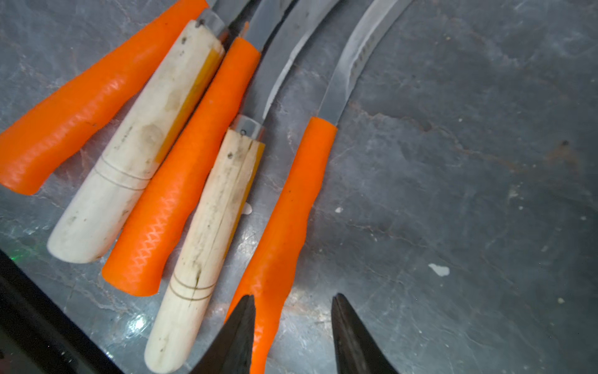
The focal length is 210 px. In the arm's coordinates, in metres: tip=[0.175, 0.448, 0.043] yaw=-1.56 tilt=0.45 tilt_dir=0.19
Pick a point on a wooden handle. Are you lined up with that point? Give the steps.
Wooden handle: at (194, 278)
Where the gripper would land: (299, 276)
Offset right in the picture ≈ -0.054 m
Offset up in the picture ≈ 0.006 m
Picture right, in the arm's axes = (cos(yaw), sin(yaw)) = (cos(-1.56), sin(-1.56)) = (0.011, -1.000)
Picture up, in the arm's axes = (-sin(yaw), cos(yaw)) = (1.000, 0.011)
Move = offset right * picture right + offset up * picture up = -0.054 * (0.011, -1.000) + 0.006 * (1.000, 0.011) = (0.005, 0.054) m
Goal = tip + move = (0.175, 0.448) + (0.005, 0.054) = (0.180, 0.502) m
Distance to move = sqrt(0.005^2 + 0.054^2) = 0.054 m
Lined up (within 0.02 m)? 0.054 >= 0.02, so no
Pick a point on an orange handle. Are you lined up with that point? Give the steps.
Orange handle: at (169, 200)
Where the gripper would land: (299, 276)
Offset right in the picture ≈ -0.070 m
Offset up in the picture ≈ 0.043 m
Picture right, in the arm's axes = (cos(yaw), sin(yaw)) = (cos(-1.56), sin(-1.56)) = (0.011, -1.000)
Picture up, in the arm's axes = (-sin(yaw), cos(yaw)) = (1.000, 0.011)
Move = offset right * picture right + offset up * picture up = -0.070 * (0.011, -1.000) + 0.043 * (1.000, 0.011) = (0.042, 0.070) m
Goal = tip + move = (0.175, 0.448) + (0.042, 0.070) = (0.217, 0.518) m
Distance to move = sqrt(0.042^2 + 0.070^2) = 0.082 m
Lined up (within 0.02 m)? 0.082 >= 0.02, so no
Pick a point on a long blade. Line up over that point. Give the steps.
Long blade: at (308, 13)
Where the gripper would land: (299, 276)
Offset right in the picture ≈ 0.005 m
Offset up in the picture ≈ 0.139 m
Picture right, in the arm's axes = (cos(yaw), sin(yaw)) = (cos(-1.56), sin(-1.56)) = (0.011, -1.000)
Picture up, in the arm's axes = (-sin(yaw), cos(yaw)) = (1.000, 0.011)
Move = offset right * picture right + offset up * picture up = 0.005 * (0.011, -1.000) + 0.139 * (1.000, 0.011) = (0.139, -0.003) m
Goal = tip + move = (0.175, 0.448) + (0.139, -0.003) = (0.314, 0.445) m
Distance to move = sqrt(0.139^2 + (-0.003)^2) = 0.139 m
Lined up before moving (within 0.02 m)? 0.139 >= 0.02, so no
